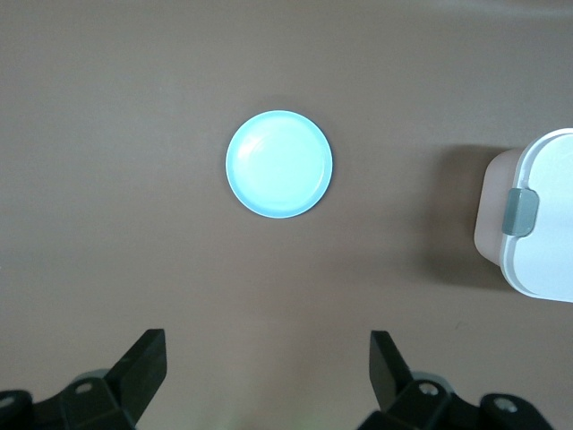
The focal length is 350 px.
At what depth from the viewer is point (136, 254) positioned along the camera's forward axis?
2.142 ft

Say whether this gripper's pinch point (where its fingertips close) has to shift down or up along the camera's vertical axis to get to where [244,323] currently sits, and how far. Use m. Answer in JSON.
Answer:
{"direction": "down", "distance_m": 0.140}

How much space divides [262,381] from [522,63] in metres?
0.748

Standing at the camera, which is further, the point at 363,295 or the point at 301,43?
the point at 363,295

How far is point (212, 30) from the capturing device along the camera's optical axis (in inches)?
23.37

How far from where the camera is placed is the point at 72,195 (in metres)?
0.639

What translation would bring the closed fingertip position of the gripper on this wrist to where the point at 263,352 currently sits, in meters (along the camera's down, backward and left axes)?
(0.198, -0.511, 0.040)

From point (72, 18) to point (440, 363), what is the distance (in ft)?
3.020

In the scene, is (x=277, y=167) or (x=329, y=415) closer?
(x=277, y=167)

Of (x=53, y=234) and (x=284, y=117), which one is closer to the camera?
(x=284, y=117)

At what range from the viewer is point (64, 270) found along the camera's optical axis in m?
0.660

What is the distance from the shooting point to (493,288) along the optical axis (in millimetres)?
647

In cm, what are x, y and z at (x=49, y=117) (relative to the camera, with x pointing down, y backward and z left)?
(-18.2, -62.0, 43.2)

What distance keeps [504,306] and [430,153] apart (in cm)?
32.5

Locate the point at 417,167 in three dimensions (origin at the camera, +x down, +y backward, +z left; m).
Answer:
(-0.091, -0.619, -0.229)

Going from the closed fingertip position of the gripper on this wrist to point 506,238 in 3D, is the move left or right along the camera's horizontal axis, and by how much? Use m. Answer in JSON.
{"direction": "right", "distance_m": 0.316}

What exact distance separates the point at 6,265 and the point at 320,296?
1.987 ft

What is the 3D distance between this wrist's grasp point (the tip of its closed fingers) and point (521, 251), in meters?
0.457

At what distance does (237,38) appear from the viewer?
59.5cm

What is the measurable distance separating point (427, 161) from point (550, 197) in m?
0.199

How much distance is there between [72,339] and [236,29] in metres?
0.664

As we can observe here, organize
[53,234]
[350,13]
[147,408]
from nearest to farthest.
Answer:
1. [350,13]
2. [53,234]
3. [147,408]

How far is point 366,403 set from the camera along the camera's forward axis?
0.686 metres

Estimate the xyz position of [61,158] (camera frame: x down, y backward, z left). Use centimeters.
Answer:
(-11.1, -63.0, 41.8)

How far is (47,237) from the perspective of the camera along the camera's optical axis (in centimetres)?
65.2

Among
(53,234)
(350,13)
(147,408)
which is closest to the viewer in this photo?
(350,13)

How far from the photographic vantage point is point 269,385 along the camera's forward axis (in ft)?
2.246
